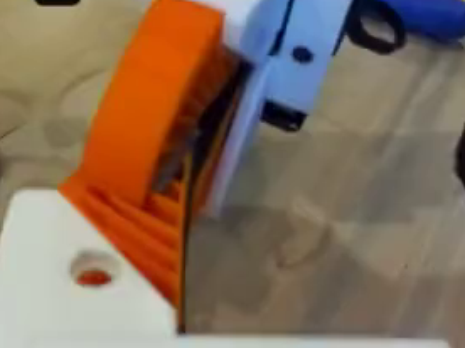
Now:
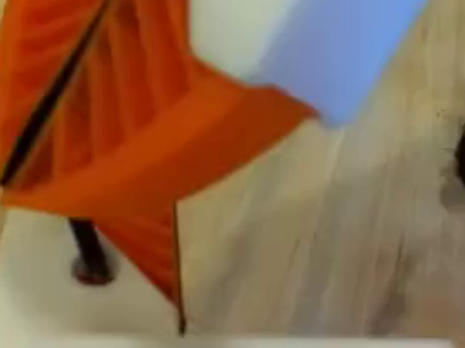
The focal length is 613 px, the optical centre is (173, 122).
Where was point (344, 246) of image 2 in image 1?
[455, 277]
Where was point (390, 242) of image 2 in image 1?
out of view
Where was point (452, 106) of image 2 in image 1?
out of view
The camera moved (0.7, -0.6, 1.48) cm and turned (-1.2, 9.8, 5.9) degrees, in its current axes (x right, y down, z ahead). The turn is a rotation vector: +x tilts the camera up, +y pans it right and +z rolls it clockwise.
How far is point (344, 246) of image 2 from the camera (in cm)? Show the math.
Match in image 1: (455, 277)
Lens distortion: small
Without the rotation = (455, 277) rotated by (1.2, -9.8, -5.9) degrees = (348, 232)
Parallax in y = 232 - 246 = -14 px
Pixels from centre = 232 - 122 = 110 px
Depth = (focal length × move down - pixels from centre × move ahead) / parallax = (613 × (-0.6) - 110 × 1.48) / (-14) = (-367.8 - 162.8) / (-14) = -530.6 / (-14) = 37.9 cm
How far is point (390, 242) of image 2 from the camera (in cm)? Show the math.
Match in image 1: out of view, so can't triangulate
Depth ≈ 39.3 cm
